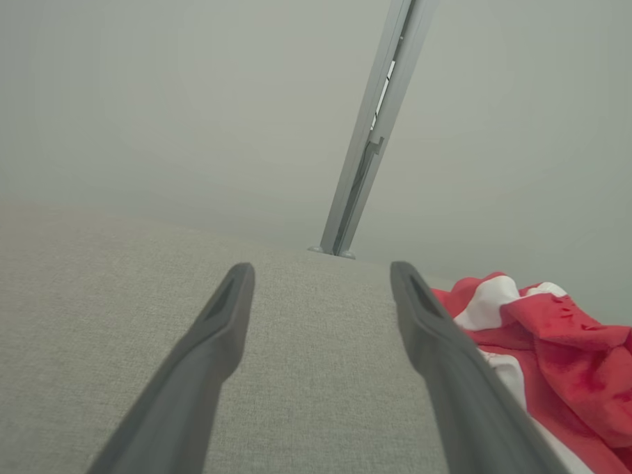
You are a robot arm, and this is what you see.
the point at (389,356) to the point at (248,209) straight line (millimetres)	487
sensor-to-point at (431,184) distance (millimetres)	717
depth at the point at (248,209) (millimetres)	713
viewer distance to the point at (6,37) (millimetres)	548
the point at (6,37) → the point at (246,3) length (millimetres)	402
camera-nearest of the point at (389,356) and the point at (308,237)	point at (389,356)
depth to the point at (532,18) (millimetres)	586
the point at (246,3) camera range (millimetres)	551
